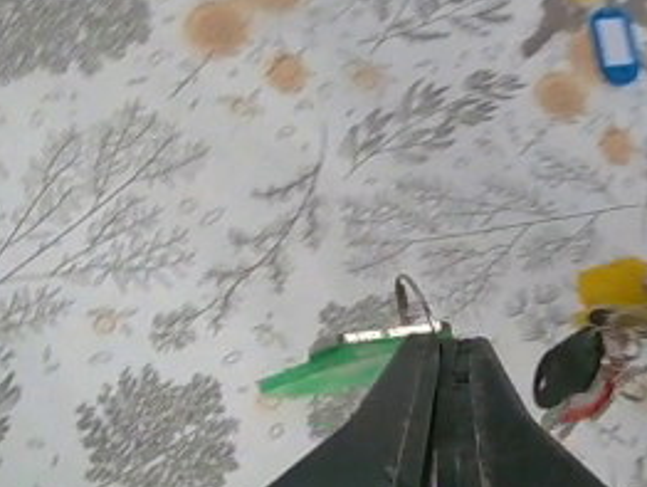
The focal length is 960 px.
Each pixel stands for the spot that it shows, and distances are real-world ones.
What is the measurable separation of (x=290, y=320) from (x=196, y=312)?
0.128 feet

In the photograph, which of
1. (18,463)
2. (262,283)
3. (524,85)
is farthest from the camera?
(524,85)

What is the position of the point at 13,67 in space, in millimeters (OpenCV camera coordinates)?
(-132, -76, 436)

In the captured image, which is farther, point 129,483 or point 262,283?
point 262,283

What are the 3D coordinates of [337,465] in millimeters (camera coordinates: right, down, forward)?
(1, 21, 93)

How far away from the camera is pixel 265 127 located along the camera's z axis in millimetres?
451

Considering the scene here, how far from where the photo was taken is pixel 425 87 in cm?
47.7

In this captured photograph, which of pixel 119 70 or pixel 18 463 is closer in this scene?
pixel 18 463

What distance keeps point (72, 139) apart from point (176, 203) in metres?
0.052

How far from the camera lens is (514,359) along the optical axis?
0.430 metres

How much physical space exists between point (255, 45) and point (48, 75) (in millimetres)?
94

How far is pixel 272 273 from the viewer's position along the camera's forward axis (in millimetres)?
424

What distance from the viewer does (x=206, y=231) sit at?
1.394 feet

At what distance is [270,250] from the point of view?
16.84 inches

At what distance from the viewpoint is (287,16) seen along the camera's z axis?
0.477 meters

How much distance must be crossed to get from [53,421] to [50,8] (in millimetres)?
187

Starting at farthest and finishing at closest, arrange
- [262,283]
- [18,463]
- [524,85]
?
[524,85]
[262,283]
[18,463]

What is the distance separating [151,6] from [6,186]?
0.366ft

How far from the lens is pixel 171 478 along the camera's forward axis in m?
0.383

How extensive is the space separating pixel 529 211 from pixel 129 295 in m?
0.191

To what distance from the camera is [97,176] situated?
0.425 m

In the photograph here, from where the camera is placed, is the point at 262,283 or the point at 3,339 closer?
the point at 3,339

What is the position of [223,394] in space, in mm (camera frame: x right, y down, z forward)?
(-39, 61, 399)
